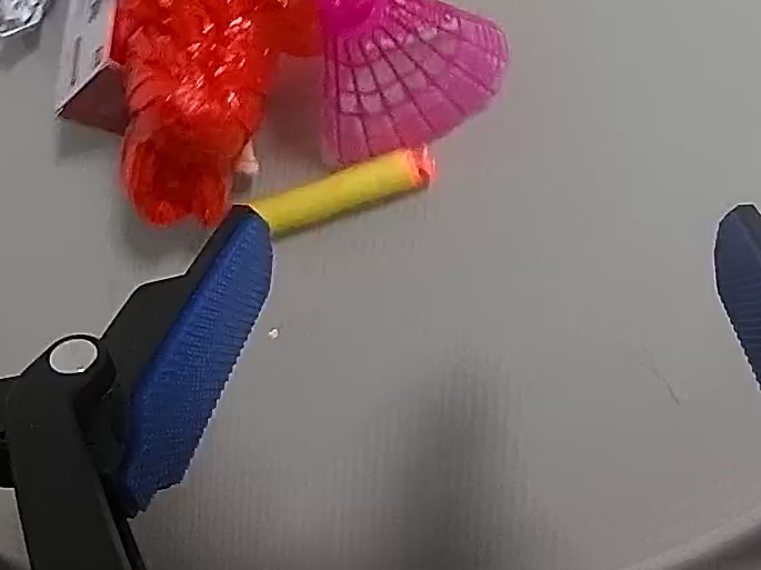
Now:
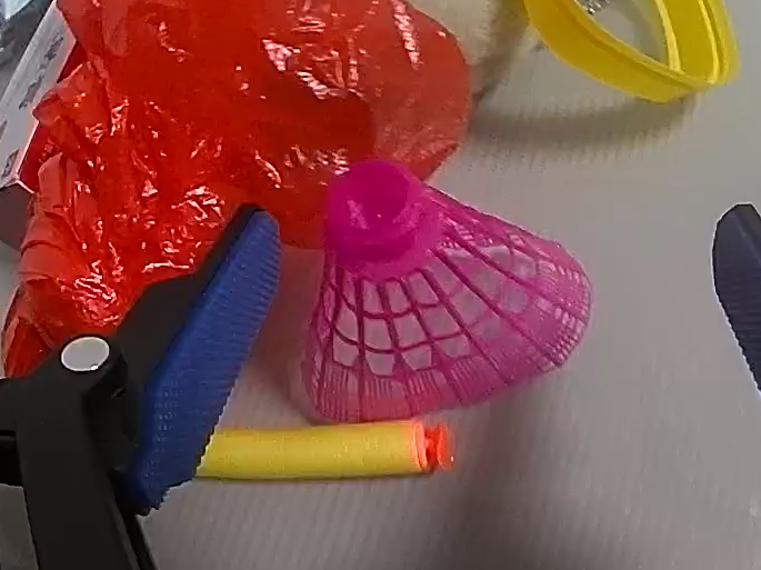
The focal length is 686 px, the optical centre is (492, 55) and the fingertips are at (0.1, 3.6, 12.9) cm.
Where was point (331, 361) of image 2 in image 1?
[341, 113]
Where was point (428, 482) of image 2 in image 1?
[425, 193]
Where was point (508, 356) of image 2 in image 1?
[456, 88]
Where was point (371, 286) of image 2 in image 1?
[353, 43]
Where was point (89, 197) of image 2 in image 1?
[170, 42]
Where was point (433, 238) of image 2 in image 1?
[386, 6]
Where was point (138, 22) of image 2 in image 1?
out of view
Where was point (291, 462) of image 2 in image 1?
[329, 199]
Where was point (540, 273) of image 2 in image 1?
[465, 28]
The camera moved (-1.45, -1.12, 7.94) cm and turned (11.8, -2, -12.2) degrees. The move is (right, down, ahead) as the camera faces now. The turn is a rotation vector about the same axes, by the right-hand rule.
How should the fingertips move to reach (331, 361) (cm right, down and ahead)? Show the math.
Match in image 1: (341, 113)
Lens distortion: too large to triangulate
Depth: about 12.8 cm
Right of the camera: about -3.3 cm
Down from the camera: about 6.3 cm
Offset = (right, down, depth) - fingertips = (-3.3, 6.3, 12.8) - (0.1, 3.6, 12.9) = (-3.4, 2.7, -0.1) cm
Between the fingers? no
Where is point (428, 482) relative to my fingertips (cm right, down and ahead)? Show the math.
Match in image 1: (425, 193)
Lens distortion: too large to triangulate
Depth: about 13.5 cm
Right of the camera: about -1.5 cm
Down from the camera: about 9.8 cm
Offset = (right, down, depth) - fingertips = (-1.5, 9.8, 13.5) - (0.1, 3.6, 12.9) = (-1.6, 6.2, 0.6) cm
Between the fingers? no
